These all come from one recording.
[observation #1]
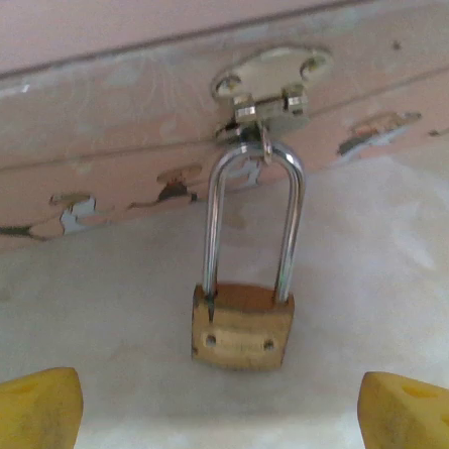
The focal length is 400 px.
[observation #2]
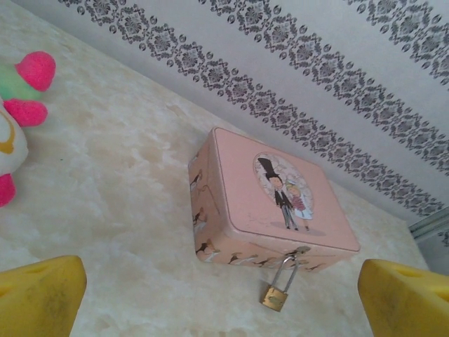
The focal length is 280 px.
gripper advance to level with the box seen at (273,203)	25cm.
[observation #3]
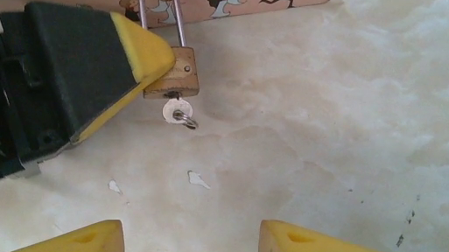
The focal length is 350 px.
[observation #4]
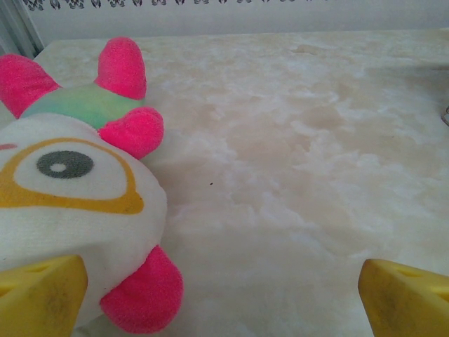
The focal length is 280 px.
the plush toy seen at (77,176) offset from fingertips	6cm left, then 2cm up, then 4cm forward.
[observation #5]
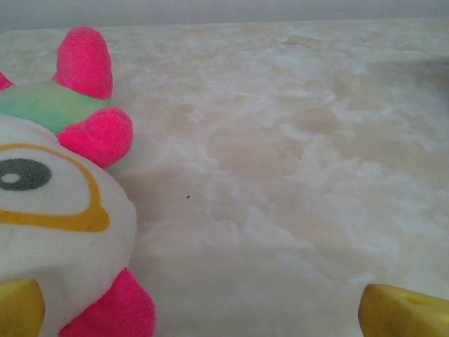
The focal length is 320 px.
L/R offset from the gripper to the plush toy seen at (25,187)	7cm left.
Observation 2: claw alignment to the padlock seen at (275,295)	7cm right, then 24cm down.
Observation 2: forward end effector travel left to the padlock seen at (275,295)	19cm.
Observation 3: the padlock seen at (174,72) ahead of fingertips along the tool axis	10cm.
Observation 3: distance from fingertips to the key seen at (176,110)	10cm.
